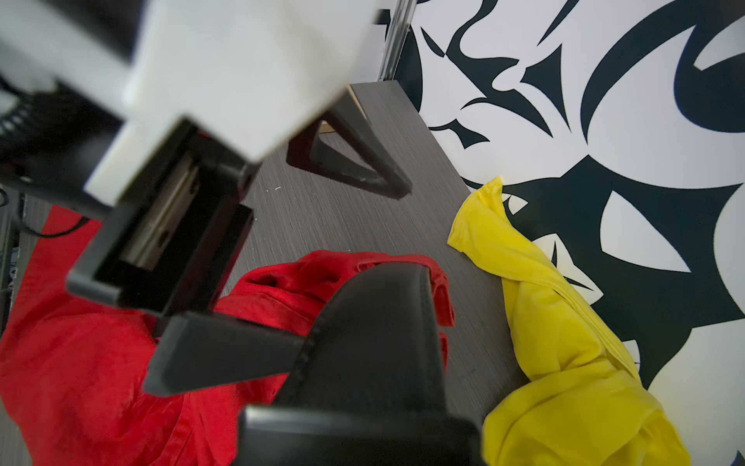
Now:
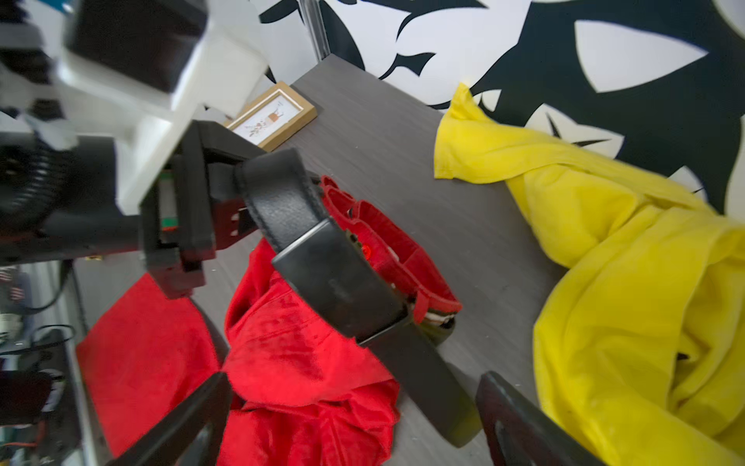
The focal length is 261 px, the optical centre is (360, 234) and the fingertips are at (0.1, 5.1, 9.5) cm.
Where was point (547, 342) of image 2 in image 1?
[490, 437]
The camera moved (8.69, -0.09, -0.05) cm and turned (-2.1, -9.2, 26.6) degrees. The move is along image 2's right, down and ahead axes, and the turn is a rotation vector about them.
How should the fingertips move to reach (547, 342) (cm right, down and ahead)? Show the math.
Match in image 1: (490, 437)
Lens distortion: small
Without the rotation = (490, 437) rotated by (2.1, 9.2, -26.6) degrees = (629, 350)
Shift in x = 629 - 547 = 82 px
Pixels from centre = 629 - 360 = 269 px
Depth = (focal length * move right - pixels from centre * move ahead) / shift = (261 * 8.69 - 269 * (-0.05)) / 82 = (2268.09 - (-13.45)) / 82 = 2281.54 / 82 = 27.8 cm
Right of the camera ≈ 20.0 cm
Down from the camera ≈ 10.7 cm
Offset = (right, down, depth) - fingertips = (20.0, 10.7, 27.8) - (0.1, 5.1, 9.5) = (19.9, 5.6, 18.3) cm
Is that point where the fingertips would close? no
